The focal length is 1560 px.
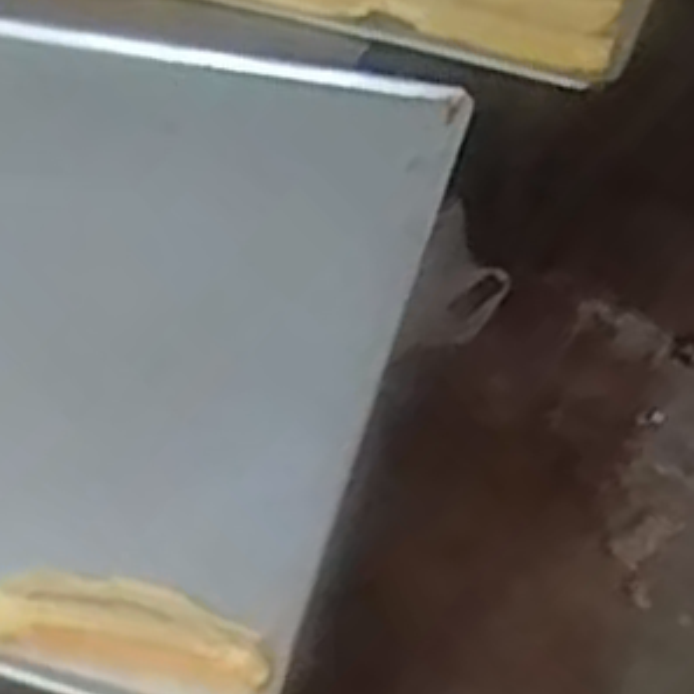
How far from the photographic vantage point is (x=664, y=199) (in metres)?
2.118

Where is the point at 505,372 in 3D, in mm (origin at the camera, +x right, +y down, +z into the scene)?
(156, 25, 1574)

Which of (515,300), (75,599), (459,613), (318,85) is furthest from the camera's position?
(515,300)

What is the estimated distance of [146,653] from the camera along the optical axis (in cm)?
43.9

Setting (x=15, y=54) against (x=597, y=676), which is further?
(x=597, y=676)

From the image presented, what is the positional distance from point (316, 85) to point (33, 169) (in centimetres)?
14.3

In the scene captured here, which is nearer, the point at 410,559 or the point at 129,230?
the point at 129,230

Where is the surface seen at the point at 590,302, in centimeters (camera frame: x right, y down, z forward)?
(25.4, -4.7, 168.1)

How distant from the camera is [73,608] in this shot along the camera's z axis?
0.443 m

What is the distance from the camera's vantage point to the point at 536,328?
1614mm

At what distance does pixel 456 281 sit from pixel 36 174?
103.0 centimetres

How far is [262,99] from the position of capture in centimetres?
67.8

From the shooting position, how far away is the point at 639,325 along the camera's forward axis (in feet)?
5.450

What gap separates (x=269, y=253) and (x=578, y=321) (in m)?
0.966

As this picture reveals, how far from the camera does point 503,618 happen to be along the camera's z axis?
1444 millimetres

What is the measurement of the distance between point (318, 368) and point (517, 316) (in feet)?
3.013

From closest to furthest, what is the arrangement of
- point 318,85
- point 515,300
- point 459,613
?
point 318,85
point 459,613
point 515,300

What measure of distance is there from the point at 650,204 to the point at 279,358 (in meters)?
1.481

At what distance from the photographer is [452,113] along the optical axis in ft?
2.176

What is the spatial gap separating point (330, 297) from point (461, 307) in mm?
1015

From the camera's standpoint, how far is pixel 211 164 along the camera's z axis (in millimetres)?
695

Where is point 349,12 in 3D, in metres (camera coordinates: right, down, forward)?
(0.001, -0.152, 0.710)
